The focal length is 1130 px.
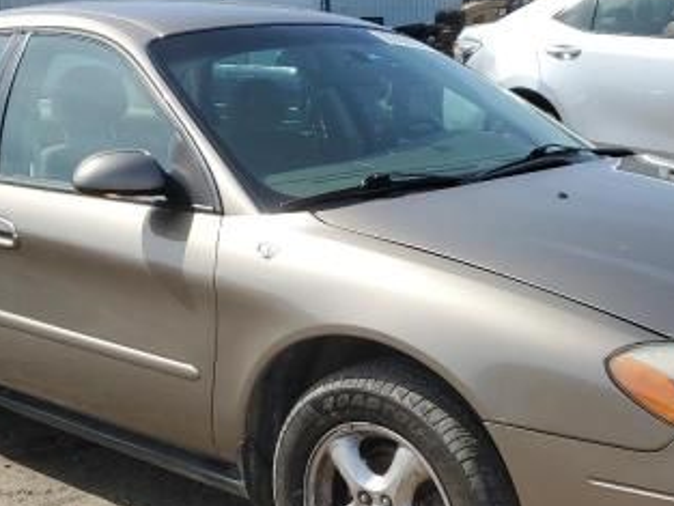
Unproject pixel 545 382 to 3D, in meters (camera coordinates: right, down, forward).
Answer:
(0.43, 0.27, 2.32)

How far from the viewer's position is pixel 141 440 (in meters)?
3.32

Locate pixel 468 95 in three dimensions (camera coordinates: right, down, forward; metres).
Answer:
(0.45, -0.53, 3.89)

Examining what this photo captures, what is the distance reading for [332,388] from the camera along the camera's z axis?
2.68m

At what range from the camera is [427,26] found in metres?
26.7

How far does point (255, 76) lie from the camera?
3.45 metres

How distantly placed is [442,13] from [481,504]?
1054 inches

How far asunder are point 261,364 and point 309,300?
0.80 feet

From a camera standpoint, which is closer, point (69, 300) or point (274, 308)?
point (274, 308)

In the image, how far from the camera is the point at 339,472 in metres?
2.77

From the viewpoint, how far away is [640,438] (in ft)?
7.26

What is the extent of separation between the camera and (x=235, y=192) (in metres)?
3.02

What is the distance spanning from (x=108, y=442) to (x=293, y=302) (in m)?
0.97

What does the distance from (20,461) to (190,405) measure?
1.35 metres

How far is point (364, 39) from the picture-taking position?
3941 millimetres

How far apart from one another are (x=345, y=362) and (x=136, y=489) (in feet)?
4.36

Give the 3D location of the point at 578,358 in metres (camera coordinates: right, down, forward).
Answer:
(0.50, 0.22, 2.30)

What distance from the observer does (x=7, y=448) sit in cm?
428

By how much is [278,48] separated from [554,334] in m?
1.65

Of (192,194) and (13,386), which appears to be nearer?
(192,194)

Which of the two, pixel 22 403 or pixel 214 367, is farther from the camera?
pixel 22 403
